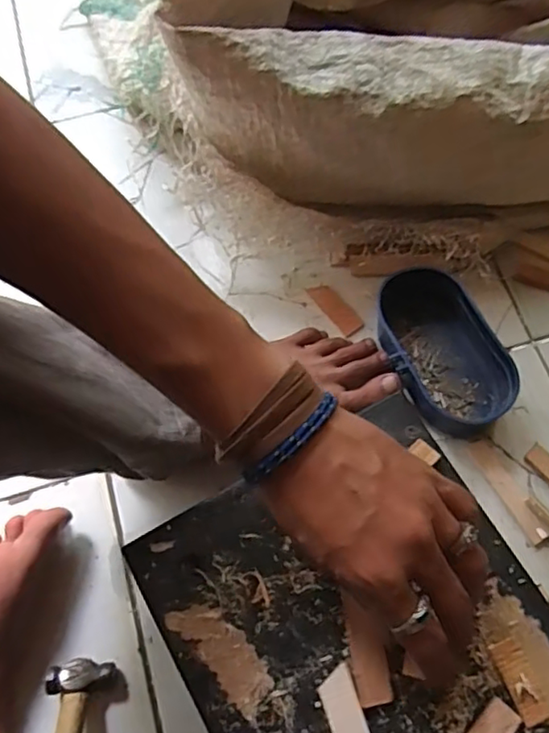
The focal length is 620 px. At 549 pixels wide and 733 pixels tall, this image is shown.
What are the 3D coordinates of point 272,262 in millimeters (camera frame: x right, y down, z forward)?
(2, -98, 617)

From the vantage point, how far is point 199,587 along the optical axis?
0.37 meters

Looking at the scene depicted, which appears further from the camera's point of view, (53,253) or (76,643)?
(76,643)

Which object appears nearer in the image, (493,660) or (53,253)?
(53,253)

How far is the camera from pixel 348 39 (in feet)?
1.66

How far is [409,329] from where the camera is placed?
1.868 feet

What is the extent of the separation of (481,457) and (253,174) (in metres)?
0.32

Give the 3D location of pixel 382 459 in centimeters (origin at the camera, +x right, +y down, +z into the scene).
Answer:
(5.3, 4.6, 29.5)

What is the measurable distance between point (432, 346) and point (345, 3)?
354 mm

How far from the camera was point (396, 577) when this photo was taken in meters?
0.27

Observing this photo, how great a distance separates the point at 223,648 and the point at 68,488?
0.25 metres

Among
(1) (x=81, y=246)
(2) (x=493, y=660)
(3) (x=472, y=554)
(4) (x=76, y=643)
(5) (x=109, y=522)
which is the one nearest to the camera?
(1) (x=81, y=246)

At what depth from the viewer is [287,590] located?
36.1cm

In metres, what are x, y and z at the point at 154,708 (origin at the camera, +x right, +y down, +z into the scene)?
(-0.088, 0.257, 0.460)

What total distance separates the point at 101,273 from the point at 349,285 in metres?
0.38

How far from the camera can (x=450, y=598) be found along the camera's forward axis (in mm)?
286

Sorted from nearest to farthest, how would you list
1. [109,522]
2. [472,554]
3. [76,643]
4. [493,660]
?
[472,554]
[493,660]
[76,643]
[109,522]

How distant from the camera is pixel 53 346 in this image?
34.8 cm

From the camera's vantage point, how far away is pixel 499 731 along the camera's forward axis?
30.9 cm

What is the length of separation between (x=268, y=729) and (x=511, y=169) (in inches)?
18.52

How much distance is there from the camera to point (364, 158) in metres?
0.52

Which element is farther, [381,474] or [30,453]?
[30,453]

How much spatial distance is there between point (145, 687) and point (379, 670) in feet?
0.73
